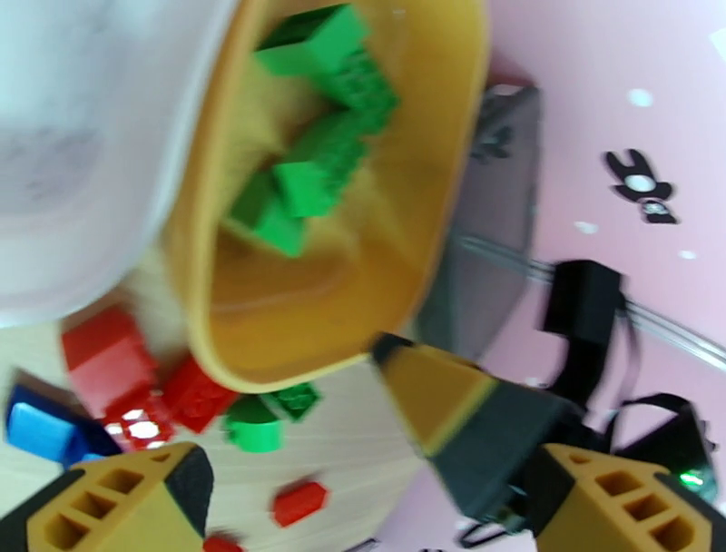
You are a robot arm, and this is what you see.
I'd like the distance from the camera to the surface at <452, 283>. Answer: Approximately 30.3 cm.
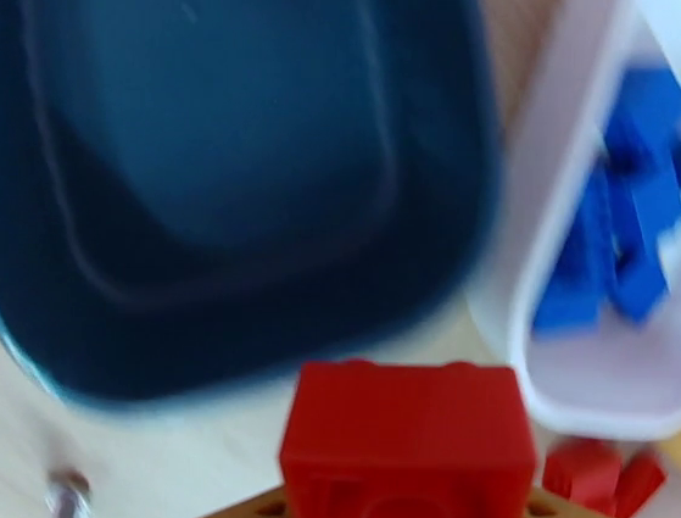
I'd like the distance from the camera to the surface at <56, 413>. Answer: Approximately 19.9 cm.
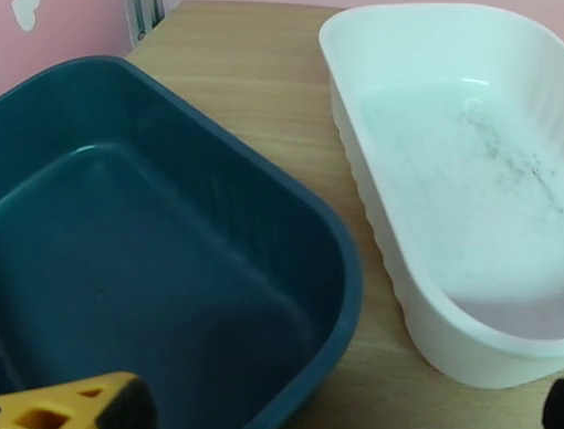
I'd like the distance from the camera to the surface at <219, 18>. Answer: Approximately 42.1 cm.
